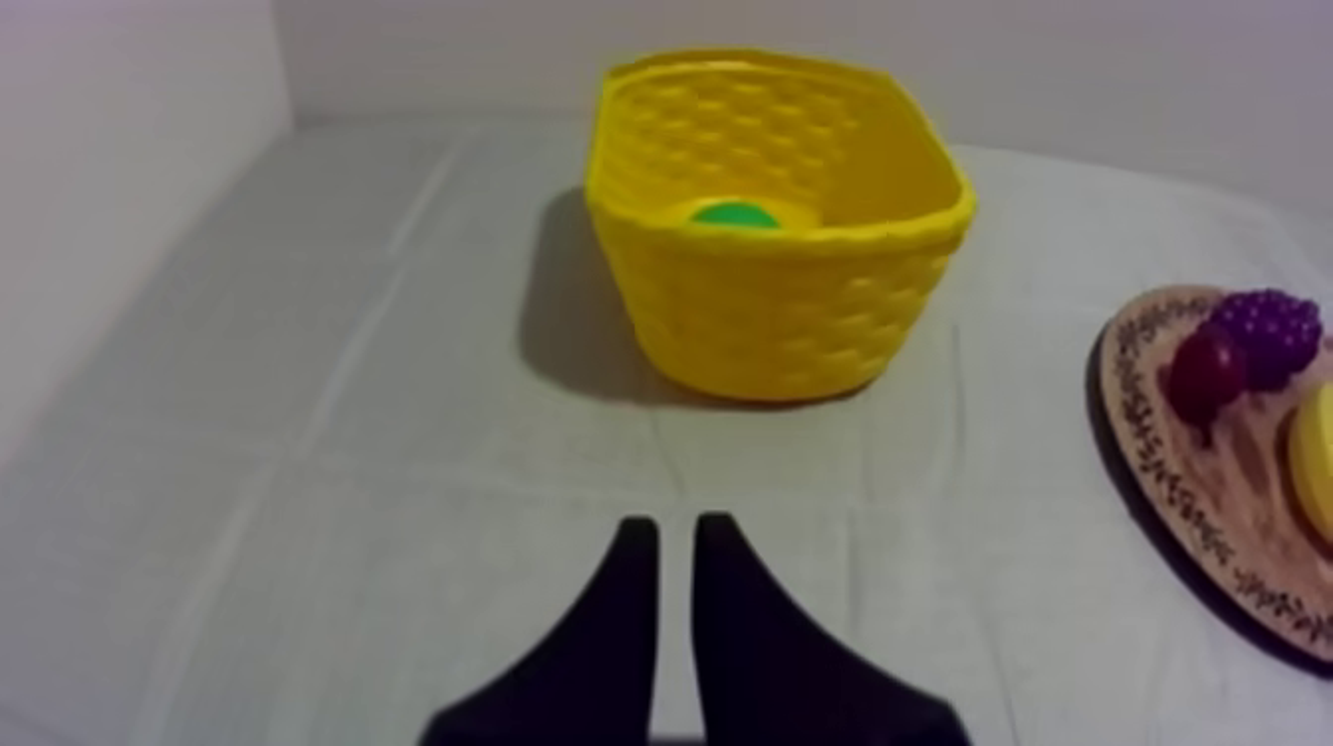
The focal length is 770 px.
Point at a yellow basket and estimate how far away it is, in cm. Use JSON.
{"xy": [774, 310], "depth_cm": 34.1}
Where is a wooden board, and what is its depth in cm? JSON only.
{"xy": [1211, 489], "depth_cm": 34.6}
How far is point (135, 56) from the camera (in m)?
0.433
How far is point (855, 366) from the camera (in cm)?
38.1
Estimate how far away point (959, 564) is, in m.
0.329
